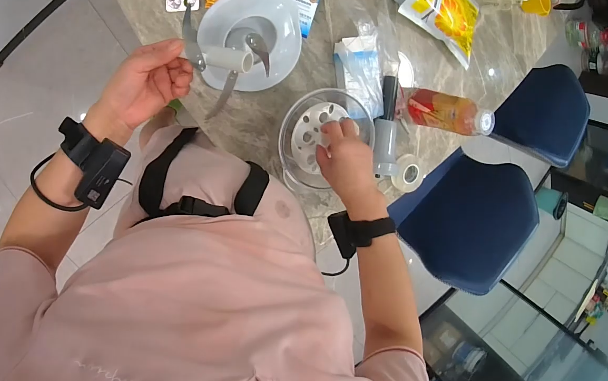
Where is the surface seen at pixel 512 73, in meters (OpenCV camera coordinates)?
(0.608, -0.304, 0.742)

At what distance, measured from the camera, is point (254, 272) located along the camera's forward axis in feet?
0.906

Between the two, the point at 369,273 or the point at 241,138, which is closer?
the point at 369,273

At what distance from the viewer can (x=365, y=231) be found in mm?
433

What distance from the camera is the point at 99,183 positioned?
268mm

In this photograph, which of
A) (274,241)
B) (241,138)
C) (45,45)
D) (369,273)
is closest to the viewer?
(274,241)

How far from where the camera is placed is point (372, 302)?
1.367 ft

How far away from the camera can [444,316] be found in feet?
7.076

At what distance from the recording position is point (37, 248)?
255 mm

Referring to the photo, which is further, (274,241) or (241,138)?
(241,138)

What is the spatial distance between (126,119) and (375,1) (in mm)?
489

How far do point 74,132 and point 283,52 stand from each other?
0.325 m

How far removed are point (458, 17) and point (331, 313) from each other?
58.3 centimetres

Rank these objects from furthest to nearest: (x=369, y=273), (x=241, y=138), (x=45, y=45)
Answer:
(x=45, y=45) > (x=241, y=138) > (x=369, y=273)

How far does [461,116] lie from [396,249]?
264 millimetres

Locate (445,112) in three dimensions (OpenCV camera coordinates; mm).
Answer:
(258, -131, 531)

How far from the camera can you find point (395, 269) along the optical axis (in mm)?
415

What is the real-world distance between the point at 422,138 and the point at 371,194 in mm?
297

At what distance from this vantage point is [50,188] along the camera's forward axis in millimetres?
266

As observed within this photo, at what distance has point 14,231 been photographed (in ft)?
0.794

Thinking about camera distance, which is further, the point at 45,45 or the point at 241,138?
the point at 45,45

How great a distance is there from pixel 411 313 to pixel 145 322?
0.333 metres

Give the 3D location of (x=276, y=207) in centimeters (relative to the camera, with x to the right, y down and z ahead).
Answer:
(-3.5, 2.2, 41.3)
